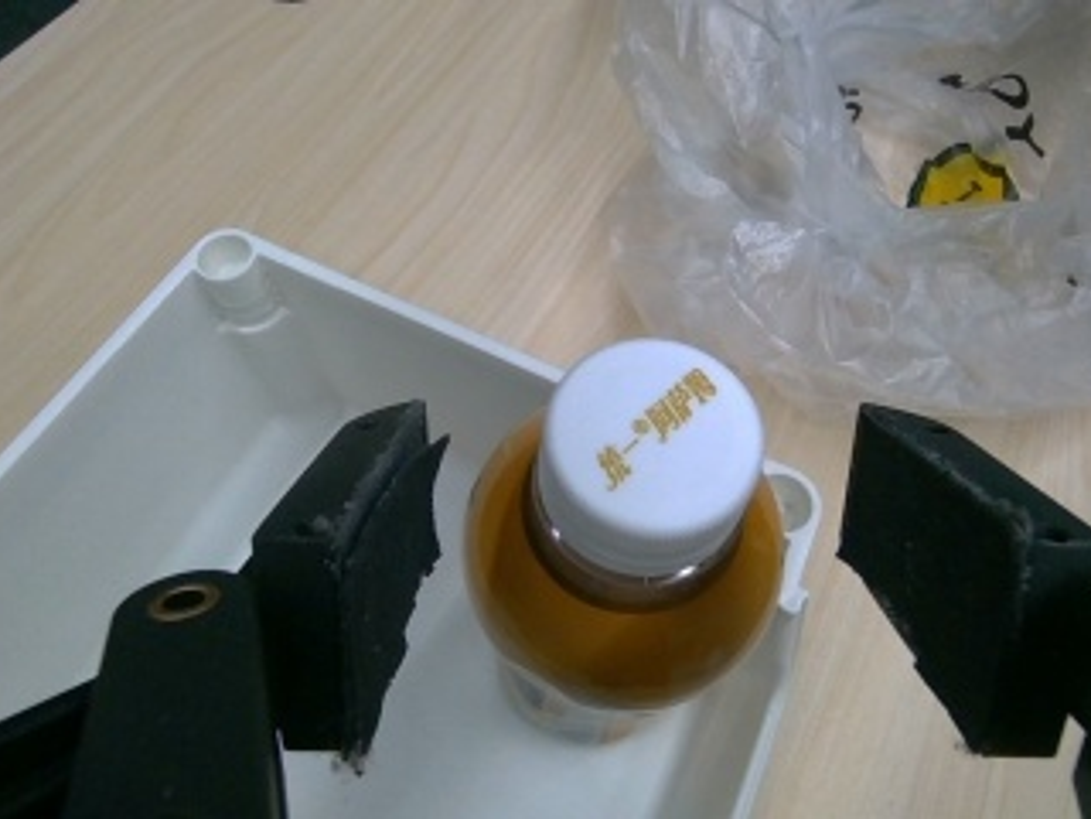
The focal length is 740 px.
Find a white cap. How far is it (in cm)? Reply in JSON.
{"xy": [649, 462], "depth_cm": 9.5}
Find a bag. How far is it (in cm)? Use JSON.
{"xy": [949, 220], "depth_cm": 26.3}
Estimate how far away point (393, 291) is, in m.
0.309
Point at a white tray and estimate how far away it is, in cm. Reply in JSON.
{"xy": [260, 349], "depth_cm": 24.3}
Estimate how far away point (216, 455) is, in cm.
25.5
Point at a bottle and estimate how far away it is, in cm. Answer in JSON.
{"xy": [622, 520], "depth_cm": 9.3}
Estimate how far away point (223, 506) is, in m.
0.262
